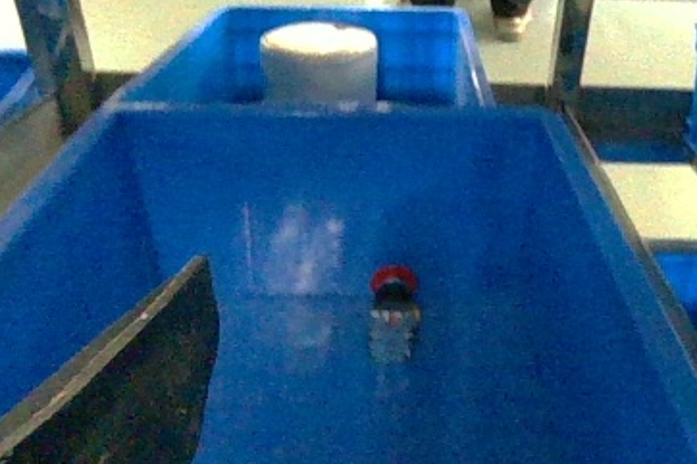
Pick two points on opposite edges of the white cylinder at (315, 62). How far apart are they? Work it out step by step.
Real size ≈ 13.3 cm
Endpoints: (262, 62), (376, 62)
Apparent size = 376 − 262 = 114 px
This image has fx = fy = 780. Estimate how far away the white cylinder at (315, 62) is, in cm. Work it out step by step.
Distance from the camera = focal length × real size / apparent size = 780 × 13.3 / 114 = 91.0 cm
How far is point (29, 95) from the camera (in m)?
1.005
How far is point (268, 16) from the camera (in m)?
0.986
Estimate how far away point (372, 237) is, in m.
0.640
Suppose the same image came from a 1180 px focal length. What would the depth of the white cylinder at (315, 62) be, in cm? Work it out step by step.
Distance from the camera = focal length × real size / apparent size = 1180 × 13.3 / 114 = 137.7 cm
